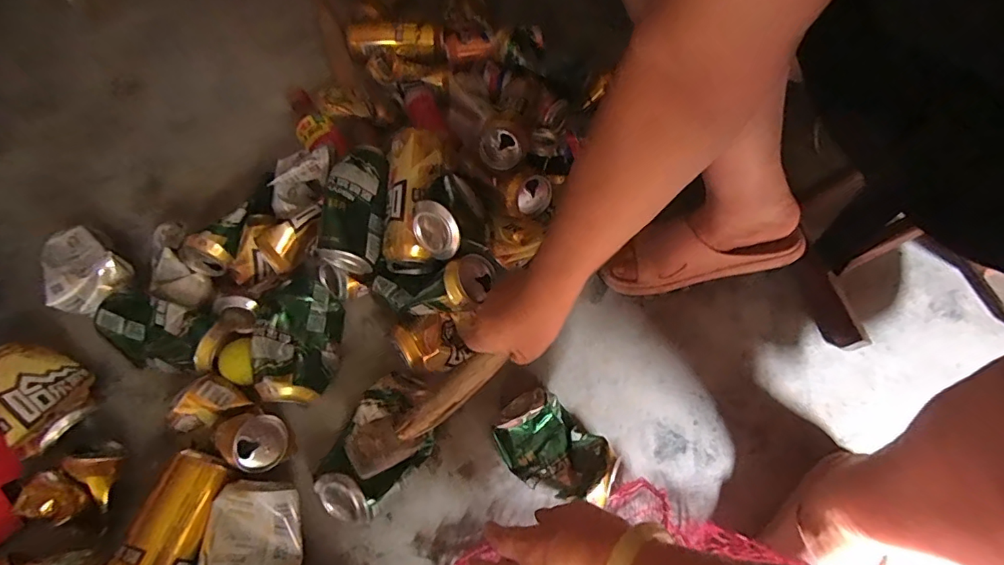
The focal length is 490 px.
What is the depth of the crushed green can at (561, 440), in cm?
51.4
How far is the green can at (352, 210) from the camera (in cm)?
56.7
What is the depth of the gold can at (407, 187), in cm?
55.4
